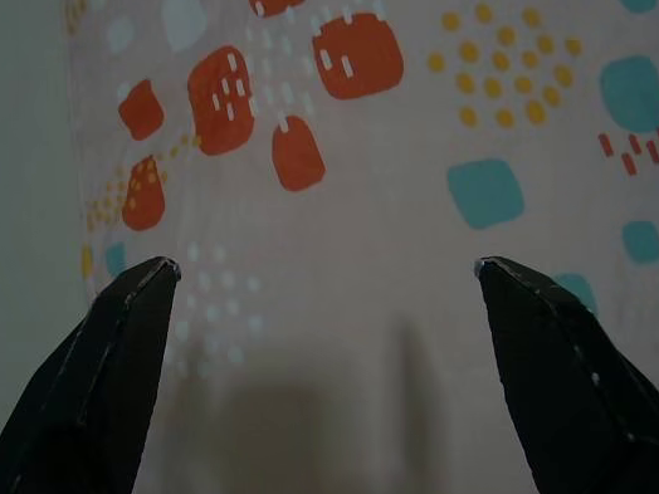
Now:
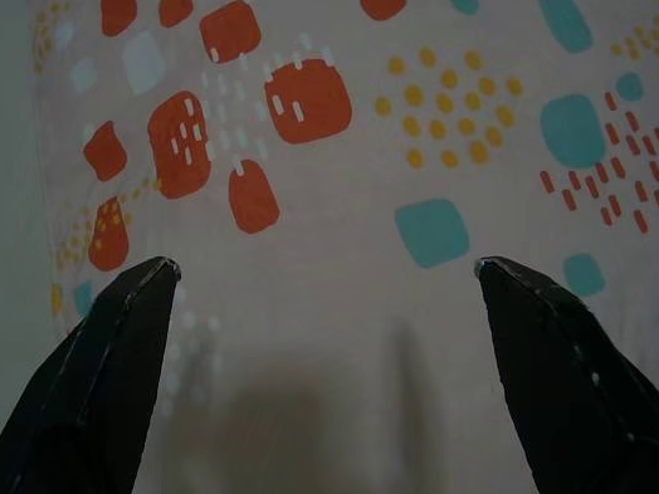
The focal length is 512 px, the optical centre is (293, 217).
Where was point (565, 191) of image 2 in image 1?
[625, 155]
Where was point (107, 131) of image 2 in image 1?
[144, 89]
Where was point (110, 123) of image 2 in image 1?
[147, 81]
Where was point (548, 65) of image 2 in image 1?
[609, 26]
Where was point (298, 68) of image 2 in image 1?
[348, 22]
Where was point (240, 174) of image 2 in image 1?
[285, 130]
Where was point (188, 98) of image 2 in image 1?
[230, 53]
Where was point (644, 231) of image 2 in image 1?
out of view
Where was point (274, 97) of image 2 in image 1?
[322, 51]
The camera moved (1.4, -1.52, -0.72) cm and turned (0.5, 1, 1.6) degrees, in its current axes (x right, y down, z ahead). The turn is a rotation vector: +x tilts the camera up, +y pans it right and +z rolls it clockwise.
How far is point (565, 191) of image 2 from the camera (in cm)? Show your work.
Same point in image 1: (625, 155)
Lens distortion: small
Corrected for the turn = (625, 155) rotated by (-0.5, -1, -1.6) degrees = (610, 151)
Shift in x = 610 - 565 = 45 px
Pixels from centre = 610 - 293 = 317 px
Depth = (focal length * move right - pixels from centre * move ahead) / shift = (512 * 1.4 - 317 * (-0.72)) / 45 = (716.8 - (-228.24)) / 45 = 945.04 / 45 = 21.0 cm
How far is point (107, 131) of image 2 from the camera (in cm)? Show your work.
Same point in image 1: (144, 89)
Lens distortion: small
Corrected for the turn = (144, 89) rotated by (-0.5, -1, -1.6) degrees = (131, 97)
Shift in y = 97 - 131 = -34 px
Pixels from centre = 97 - 217 = -120 px
Depth = (focal length * move down - pixels from centre * move ahead) / shift = (512 * (-1.52) - (-120) * (-0.72)) / (-34) = (-778.24 - 86.4) / (-34) = -864.64 / (-34) = 25.4 cm
